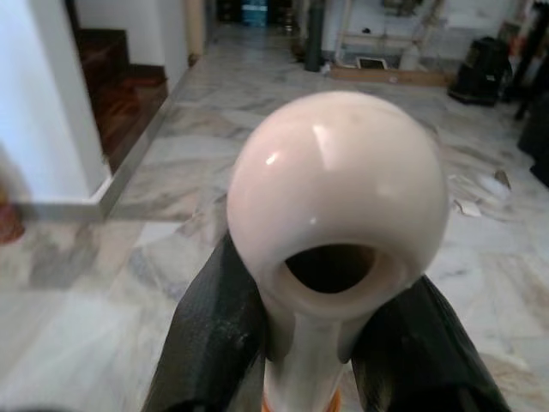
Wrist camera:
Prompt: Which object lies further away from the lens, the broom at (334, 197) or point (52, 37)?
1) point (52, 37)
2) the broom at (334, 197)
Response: 1

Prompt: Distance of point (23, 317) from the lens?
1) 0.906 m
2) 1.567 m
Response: 1

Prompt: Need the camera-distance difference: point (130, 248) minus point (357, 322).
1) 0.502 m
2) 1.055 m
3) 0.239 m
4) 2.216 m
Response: 2

